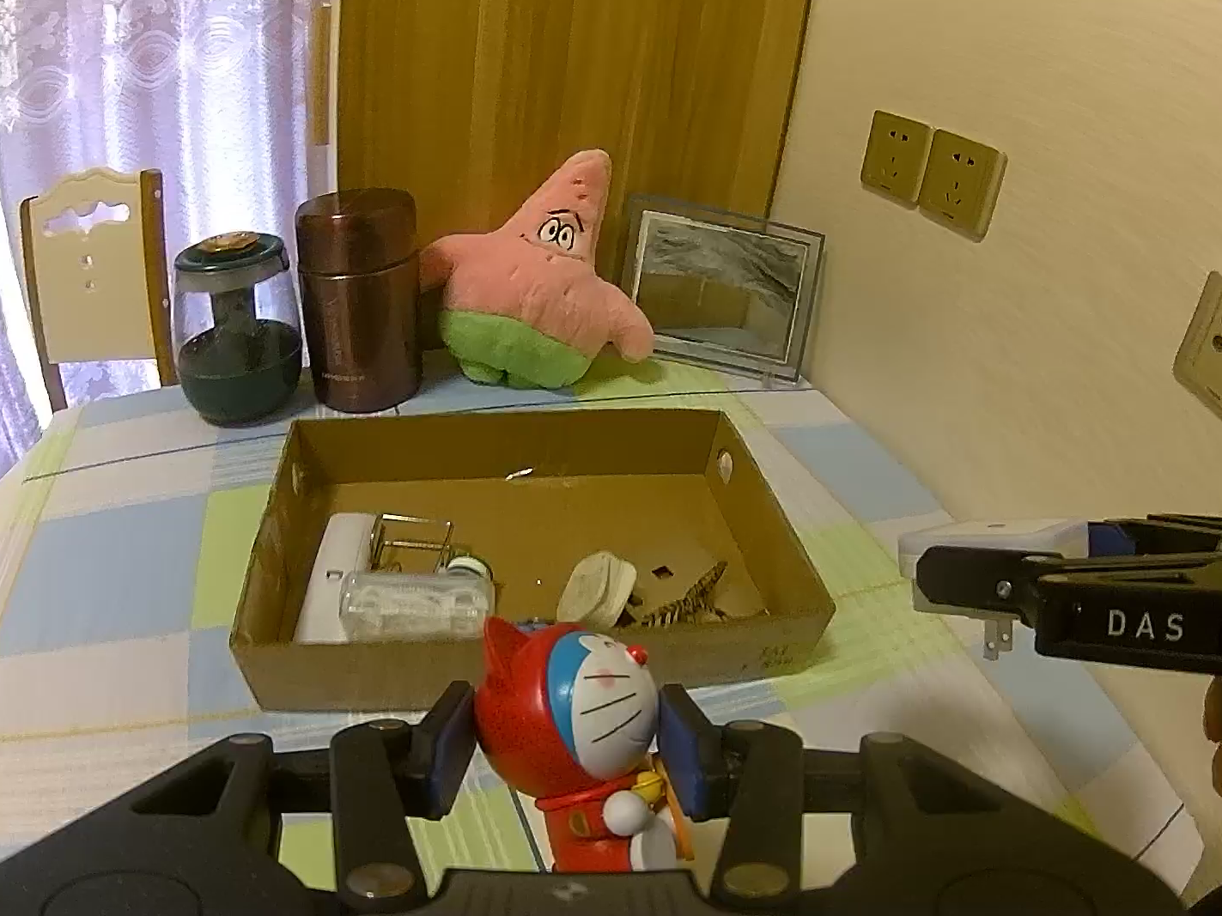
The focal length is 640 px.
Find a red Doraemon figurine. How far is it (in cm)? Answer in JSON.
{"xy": [565, 699], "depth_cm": 12.9}
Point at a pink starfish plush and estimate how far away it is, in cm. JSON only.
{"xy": [526, 315], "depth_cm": 53.9}
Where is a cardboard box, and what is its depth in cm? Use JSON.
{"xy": [536, 489], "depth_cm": 49.7}
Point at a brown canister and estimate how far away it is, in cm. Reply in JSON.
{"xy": [355, 238], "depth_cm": 46.5}
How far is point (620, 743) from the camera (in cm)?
12.9
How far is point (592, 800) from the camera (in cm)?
13.0
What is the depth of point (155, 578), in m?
0.389
